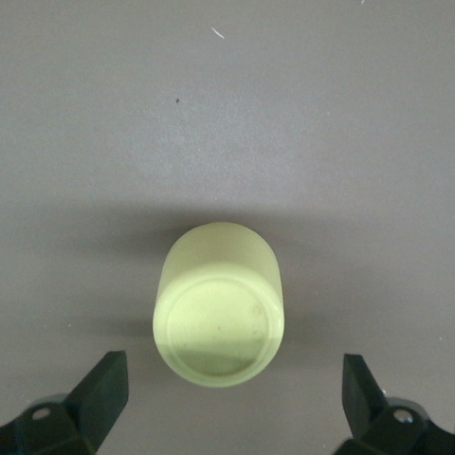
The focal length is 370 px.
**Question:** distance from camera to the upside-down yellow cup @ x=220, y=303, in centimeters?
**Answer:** Its depth is about 15.4 centimeters.

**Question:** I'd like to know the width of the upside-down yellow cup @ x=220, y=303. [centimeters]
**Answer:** Maybe 5.6 centimeters.

